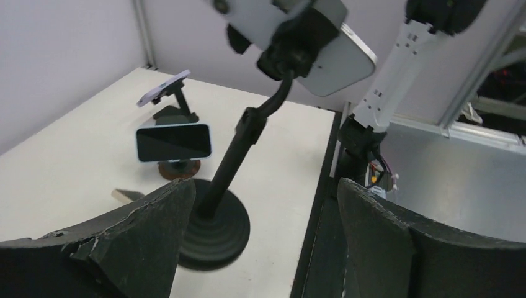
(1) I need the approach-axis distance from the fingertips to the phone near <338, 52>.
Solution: 9.5cm.
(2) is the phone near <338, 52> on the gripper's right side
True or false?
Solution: True.
